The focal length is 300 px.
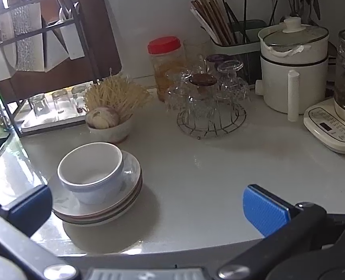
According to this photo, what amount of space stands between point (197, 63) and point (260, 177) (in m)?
0.32

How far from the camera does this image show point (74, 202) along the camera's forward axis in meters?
0.52

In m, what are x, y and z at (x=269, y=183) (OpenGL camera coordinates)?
(0.176, -0.081, -0.515)

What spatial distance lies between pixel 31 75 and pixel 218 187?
0.61m

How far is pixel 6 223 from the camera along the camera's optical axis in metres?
0.07

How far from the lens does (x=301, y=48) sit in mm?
557

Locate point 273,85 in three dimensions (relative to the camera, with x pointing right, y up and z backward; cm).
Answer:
(24.0, 12.6, -66.4)

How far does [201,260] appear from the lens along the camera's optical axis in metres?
0.43

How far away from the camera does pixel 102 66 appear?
0.80m

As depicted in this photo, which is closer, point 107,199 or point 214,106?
point 107,199

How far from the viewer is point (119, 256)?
0.44 m

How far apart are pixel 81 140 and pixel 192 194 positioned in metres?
0.36

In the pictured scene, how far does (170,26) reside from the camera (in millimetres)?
811

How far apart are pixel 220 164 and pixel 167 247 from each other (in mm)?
209

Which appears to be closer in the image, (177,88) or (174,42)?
(177,88)

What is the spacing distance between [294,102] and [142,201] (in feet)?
1.23

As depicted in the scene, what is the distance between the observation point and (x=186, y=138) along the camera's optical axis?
67.7 cm

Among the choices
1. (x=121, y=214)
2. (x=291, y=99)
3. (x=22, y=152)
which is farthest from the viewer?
(x=22, y=152)

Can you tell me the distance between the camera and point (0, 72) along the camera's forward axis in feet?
2.31

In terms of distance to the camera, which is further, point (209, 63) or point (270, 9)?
point (270, 9)

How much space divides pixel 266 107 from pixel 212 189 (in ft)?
0.99

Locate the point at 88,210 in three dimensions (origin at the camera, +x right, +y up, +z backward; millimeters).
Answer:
(-143, -124, -486)

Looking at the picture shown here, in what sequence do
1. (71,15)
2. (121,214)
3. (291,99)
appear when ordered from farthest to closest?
1. (71,15)
2. (291,99)
3. (121,214)
